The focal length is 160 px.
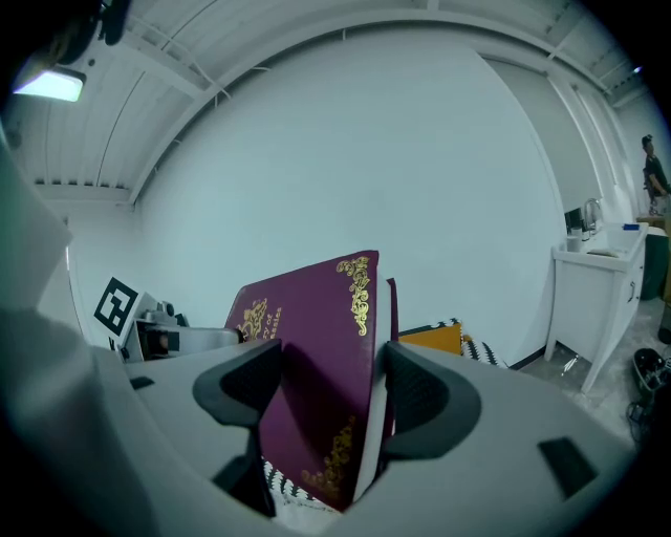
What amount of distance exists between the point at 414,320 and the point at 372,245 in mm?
441

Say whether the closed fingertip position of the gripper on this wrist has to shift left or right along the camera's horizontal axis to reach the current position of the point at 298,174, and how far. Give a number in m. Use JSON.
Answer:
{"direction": "left", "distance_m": 0.181}

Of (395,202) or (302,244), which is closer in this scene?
(395,202)

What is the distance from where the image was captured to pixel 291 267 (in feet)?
2.780

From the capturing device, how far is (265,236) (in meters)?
0.862

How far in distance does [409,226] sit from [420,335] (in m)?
0.495

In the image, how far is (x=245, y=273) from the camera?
0.928m

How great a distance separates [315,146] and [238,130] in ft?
2.161

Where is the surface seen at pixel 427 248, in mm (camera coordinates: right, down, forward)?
(444, -82, 678)

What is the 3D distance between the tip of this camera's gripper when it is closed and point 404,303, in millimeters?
740

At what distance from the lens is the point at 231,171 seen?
0.860 meters

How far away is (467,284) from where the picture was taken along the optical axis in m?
0.646

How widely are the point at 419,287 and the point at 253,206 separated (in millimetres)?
1027

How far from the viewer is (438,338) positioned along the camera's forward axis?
553 mm

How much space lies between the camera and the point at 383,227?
716 mm

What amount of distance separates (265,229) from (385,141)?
79.7 centimetres

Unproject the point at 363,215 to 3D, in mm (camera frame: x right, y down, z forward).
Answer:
(144, -240, 729)

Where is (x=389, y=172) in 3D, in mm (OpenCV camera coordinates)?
(271, -447, 670)

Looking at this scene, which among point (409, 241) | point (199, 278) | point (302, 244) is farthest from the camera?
point (199, 278)

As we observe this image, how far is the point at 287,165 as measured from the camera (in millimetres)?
775

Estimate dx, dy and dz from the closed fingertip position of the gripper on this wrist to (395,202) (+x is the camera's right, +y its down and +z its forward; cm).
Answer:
(30.2, -34.8, 57.9)

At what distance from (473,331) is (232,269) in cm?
151.2

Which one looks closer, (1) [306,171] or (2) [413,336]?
(2) [413,336]

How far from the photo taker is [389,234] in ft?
2.341

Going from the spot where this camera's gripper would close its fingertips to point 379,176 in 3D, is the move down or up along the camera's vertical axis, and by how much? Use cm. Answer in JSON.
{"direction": "up", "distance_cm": 48.1}

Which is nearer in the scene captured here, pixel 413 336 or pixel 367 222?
pixel 413 336

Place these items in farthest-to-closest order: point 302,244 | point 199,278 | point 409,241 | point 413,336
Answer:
point 199,278
point 302,244
point 409,241
point 413,336
